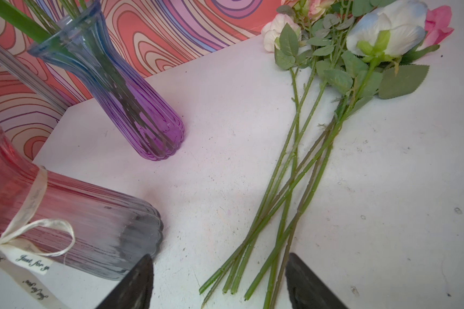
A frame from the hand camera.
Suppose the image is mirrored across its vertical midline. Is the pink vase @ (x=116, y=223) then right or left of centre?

right

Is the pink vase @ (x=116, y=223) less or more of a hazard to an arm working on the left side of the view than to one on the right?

more

